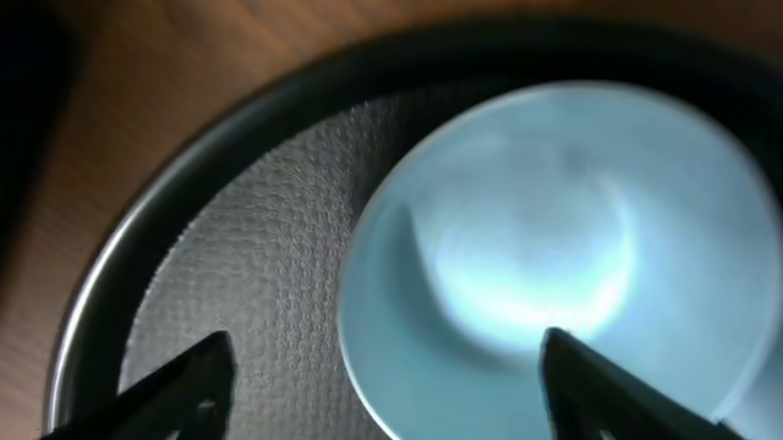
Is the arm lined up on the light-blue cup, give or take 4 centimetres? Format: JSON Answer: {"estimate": false}
